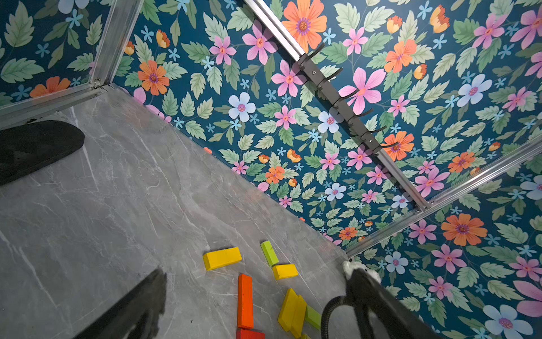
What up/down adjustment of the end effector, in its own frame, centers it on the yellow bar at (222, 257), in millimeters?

253 mm down

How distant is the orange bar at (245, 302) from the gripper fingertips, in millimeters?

351 mm

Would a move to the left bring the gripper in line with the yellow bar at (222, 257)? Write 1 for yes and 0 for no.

1

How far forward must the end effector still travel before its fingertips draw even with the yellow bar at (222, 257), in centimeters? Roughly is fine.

22 cm

